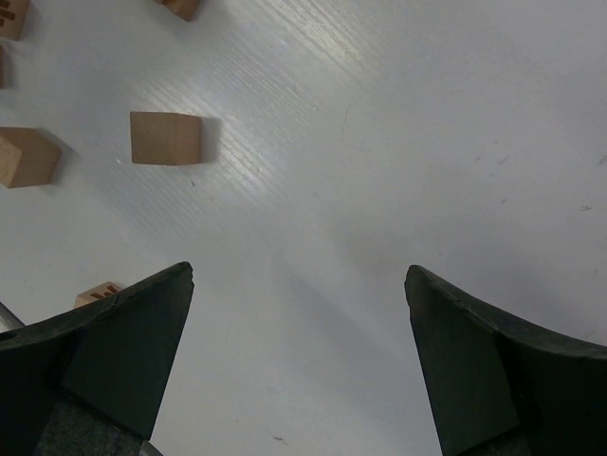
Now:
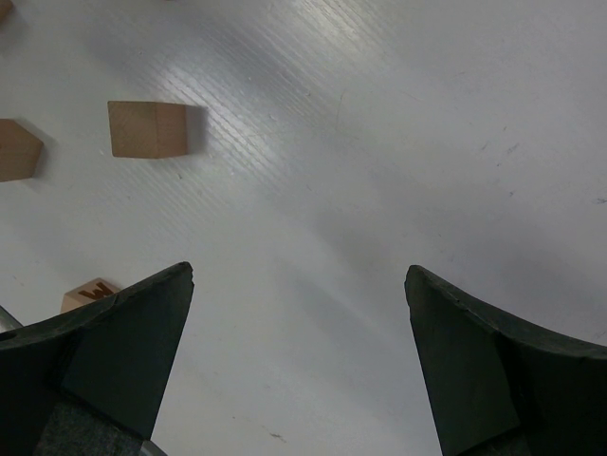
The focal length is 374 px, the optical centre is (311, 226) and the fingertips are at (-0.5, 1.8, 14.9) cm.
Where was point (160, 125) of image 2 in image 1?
[178, 134]
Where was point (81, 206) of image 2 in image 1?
[95, 212]
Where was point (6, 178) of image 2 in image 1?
[24, 183]
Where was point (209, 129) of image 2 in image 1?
[222, 140]
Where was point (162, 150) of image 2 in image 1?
[179, 158]
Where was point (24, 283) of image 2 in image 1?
[34, 286]
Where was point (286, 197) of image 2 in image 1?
[294, 204]
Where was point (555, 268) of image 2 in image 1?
[546, 272]
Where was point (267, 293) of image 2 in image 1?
[272, 296]
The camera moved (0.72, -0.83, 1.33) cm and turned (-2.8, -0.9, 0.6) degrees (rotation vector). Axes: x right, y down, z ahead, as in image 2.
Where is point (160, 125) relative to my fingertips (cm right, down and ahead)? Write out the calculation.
Match in image 1: (178, 134)
Lens distortion: small
Without the rotation = (178, 134) rotated by (2.8, 0.9, -0.6) degrees = (182, 116)
Parallax in x = 182 - 160 = 22 px
Pixels from centre = 182 - 311 = -129 px
Depth = (focal length * move right - pixels from centre * move ahead) / parallax = (374 * 0.72 - (-129) * 1.33) / 22 = (269.28 - (-171.57)) / 22 = 440.85 / 22 = 20.0 cm
Right of the camera = (x - centre x) * depth / focal length = (160 - 311) * 20.0 / 374 = -8.1 cm
Down from the camera = (y - centre y) * depth / focal length = (125 - 226) * 20.0 / 374 = -5.4 cm
Offset = (right, down, depth) - fingertips = (-8.1, -5.4, 20.0) - (-0.5, 1.8, 14.9) = (-7.6, -7.2, 5.1) cm
Between the fingers? no
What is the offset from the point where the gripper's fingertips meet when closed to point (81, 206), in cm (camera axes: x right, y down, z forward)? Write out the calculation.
Match in image 1: (95, 212)
Lens distortion: small
Without the rotation = (95, 212) rotated by (2.8, 0.9, -0.6) degrees = (102, 196)
Parallax in x = 102 - 81 = 21 px
Pixels from centre = 102 - 311 = -209 px
Depth = (focal length * move right - pixels from centre * move ahead) / parallax = (374 * 0.72 - (-209) * 1.33) / 21 = (269.28 - (-277.97)) / 21 = 547.25 / 21 = 26.1 cm
Right of the camera: about -16.3 cm
Down from the camera: about -1.4 cm
Offset = (right, down, depth) - fingertips = (-16.3, -1.4, 26.1) - (-0.5, 1.8, 14.9) = (-15.8, -3.2, 11.2) cm
Between the fingers? no
